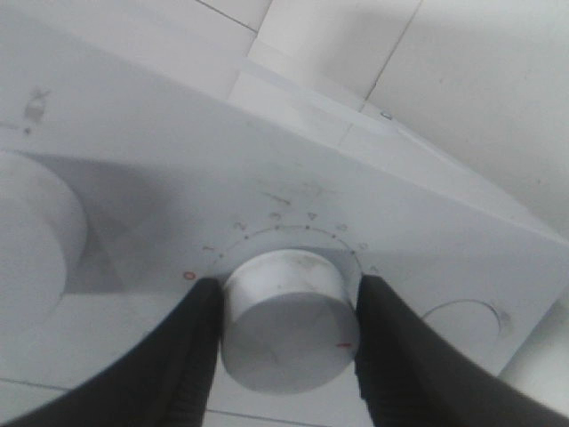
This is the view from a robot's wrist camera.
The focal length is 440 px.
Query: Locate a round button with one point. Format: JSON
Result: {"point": [463, 321]}
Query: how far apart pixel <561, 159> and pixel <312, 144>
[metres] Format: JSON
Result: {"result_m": 0.134}
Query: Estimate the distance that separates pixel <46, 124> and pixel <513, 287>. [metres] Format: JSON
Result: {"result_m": 0.138}
